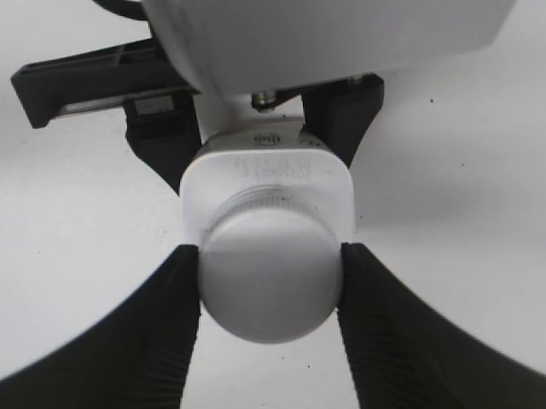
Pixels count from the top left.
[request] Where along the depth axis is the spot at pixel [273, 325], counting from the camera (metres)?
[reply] 0.106 metres.
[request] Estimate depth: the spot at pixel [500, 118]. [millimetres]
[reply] That's 225 millimetres.
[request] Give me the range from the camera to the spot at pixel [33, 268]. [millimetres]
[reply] The depth is 238 millimetres.
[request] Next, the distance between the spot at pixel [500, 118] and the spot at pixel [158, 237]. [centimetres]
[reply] About 19.7 centimetres.
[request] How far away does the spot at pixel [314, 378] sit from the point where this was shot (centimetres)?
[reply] 25.2 centimetres, roughly.
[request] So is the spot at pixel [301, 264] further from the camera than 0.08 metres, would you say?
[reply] Yes
